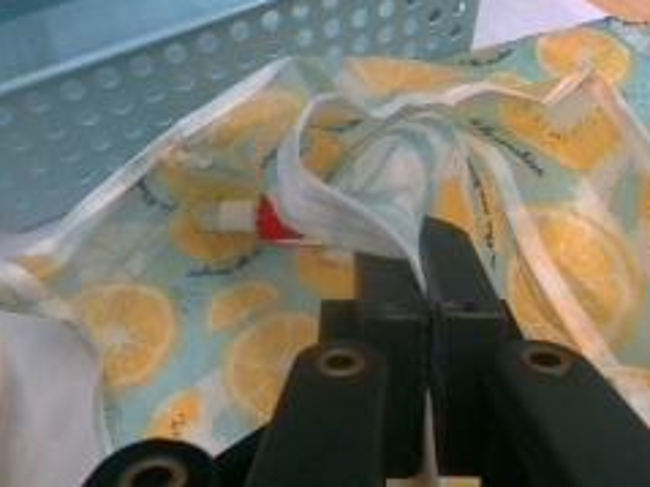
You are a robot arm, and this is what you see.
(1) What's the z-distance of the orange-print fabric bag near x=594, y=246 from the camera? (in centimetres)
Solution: about 23.7 centimetres
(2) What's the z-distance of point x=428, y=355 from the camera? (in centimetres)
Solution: about 8.3 centimetres
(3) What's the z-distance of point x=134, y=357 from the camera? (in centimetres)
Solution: about 24.7 centimetres
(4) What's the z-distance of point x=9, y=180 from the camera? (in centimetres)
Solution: about 26.8 centimetres
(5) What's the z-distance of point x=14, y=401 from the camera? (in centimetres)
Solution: about 24.3 centimetres
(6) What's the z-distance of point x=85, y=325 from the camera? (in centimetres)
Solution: about 25.6 centimetres
